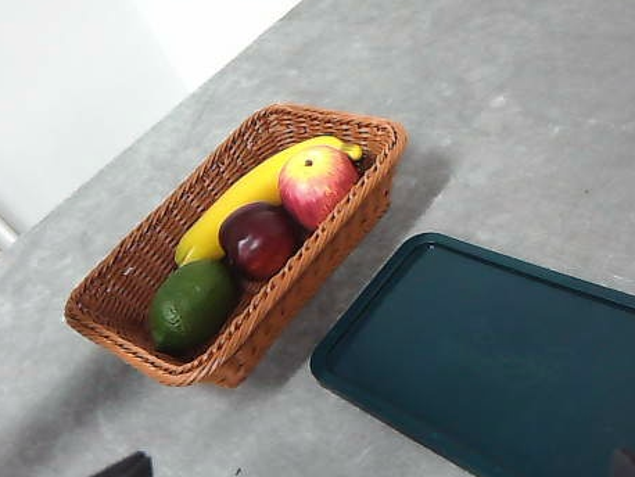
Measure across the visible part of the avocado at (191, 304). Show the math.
Real size ≈ 8.4 cm
Endpoints: (154, 342), (228, 268)
Size in the image = √((228 − 154)² + (342 − 268)²) = 105 px
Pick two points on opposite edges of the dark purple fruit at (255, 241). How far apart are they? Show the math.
Real size ≈ 6.3 cm
Endpoints: (233, 264), (286, 211)
Size in the image = √((286 − 233)² + (264 − 211)²) = 75 px
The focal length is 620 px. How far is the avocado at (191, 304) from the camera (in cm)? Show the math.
Distance from the camera = focal length × real size ÷ size in the image = 620 × 8.4 ÷ 105 = 49.6 cm
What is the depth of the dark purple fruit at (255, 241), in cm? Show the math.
Distance from the camera = focal length × real size ÷ size in the image = 620 × 6.3 ÷ 75 = 52.1 cm
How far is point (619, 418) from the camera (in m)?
0.387
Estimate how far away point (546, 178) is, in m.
0.542
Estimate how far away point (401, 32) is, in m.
0.775
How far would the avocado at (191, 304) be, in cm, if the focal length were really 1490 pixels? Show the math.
Distance from the camera = focal length × real size ÷ size in the image = 1490 × 8.4 ÷ 105 = 119.2 cm
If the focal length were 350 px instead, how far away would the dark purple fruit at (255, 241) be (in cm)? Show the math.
Distance from the camera = focal length × real size ÷ size in the image = 350 × 6.3 ÷ 75 = 29.4 cm
